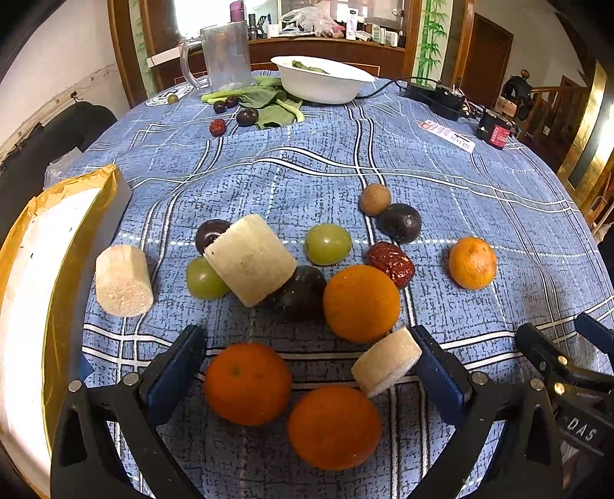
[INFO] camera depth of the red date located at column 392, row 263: 4.6 inches
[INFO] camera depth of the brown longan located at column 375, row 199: 5.8 inches
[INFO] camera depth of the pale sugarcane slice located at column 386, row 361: 3.2 inches
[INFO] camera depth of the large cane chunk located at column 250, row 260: 3.8 inches
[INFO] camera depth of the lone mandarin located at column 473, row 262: 4.3 inches
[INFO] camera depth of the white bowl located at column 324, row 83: 9.3 inches
